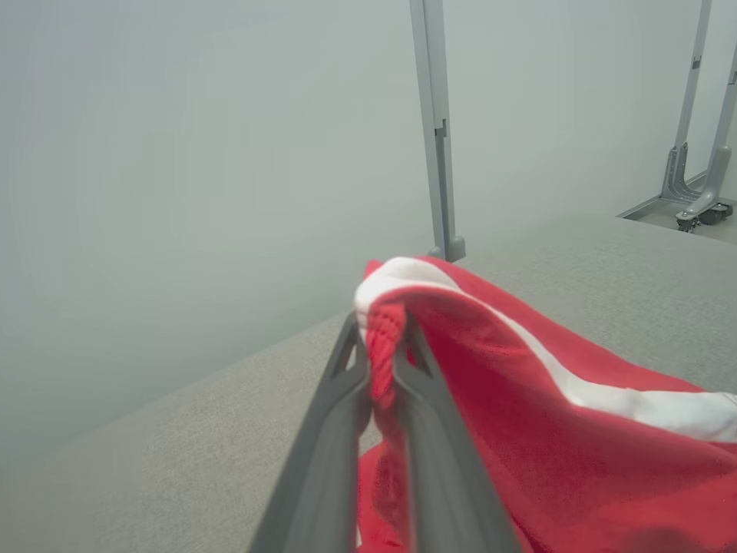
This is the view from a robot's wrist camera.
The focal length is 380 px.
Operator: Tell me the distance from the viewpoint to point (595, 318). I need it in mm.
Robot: 354 mm.
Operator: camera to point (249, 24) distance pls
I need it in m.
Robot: 0.541 m.
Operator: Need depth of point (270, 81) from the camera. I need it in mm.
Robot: 579 mm.
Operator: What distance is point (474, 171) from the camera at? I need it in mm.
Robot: 828 mm.
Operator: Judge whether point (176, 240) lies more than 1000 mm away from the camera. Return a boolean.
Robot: False
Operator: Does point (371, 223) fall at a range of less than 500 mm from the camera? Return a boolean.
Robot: False
